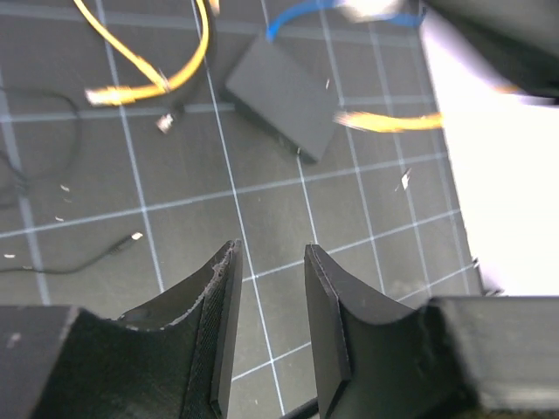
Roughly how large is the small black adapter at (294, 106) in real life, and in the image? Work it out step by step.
Physical size ~ 15.8 cm
Endpoints: (237, 63), (332, 134)
Size in pixels = sqrt((332 - 237)**2 + (134 - 63)**2) = 119 px
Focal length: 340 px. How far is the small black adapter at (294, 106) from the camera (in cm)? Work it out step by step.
Depth = focal length * physical size / size in pixels = 340 * 15.8 / 119 = 45.1 cm
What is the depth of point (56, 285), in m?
0.327
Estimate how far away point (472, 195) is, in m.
0.671
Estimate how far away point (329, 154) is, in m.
0.509
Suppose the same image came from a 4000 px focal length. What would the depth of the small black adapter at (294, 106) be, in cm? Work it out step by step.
Depth = focal length * physical size / size in pixels = 4000 * 15.8 / 119 = 531.1 cm
